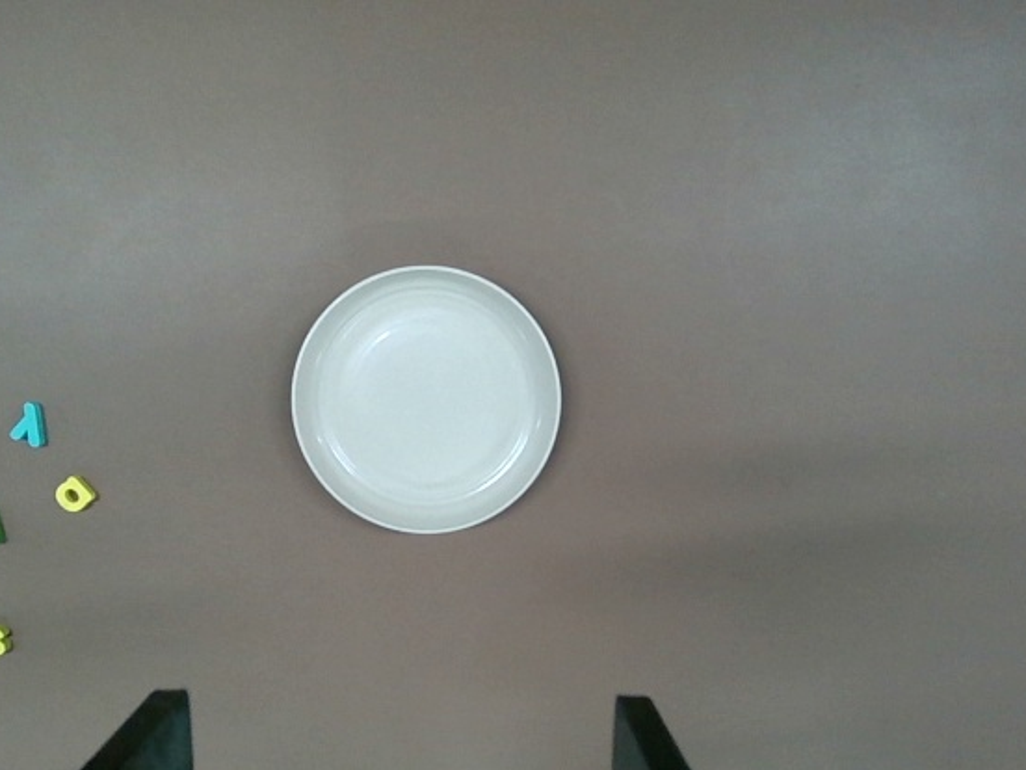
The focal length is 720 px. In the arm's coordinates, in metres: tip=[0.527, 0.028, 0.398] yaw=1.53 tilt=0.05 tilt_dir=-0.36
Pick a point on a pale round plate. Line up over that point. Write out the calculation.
Pale round plate: pixel (424, 389)
Going straight down, the gripper lands at: (445, 443)
Offset right in the picture ~ -0.015 m
Offset up in the picture ~ 0.041 m
Picture right, in the arm's axes = (cos(yaw), sin(yaw)) = (cos(1.53), sin(1.53)) = (0.041, 0.999)
Picture up, in the arm's axes = (-sin(yaw), cos(yaw)) = (-0.999, 0.041)
Move = offset right * picture right + offset up * picture up = -0.015 * (0.041, 0.999) + 0.041 * (-0.999, 0.041) = (-0.042, -0.013) m
Goal = tip + move = (0.527, 0.028) + (-0.042, -0.013) = (0.485, 0.015) m
Length of the move = sqrt((-0.042)**2 + (-0.013)**2) = 0.044 m
Lined up to begin with (within 0.02 m)? 0.044 >= 0.02, so no
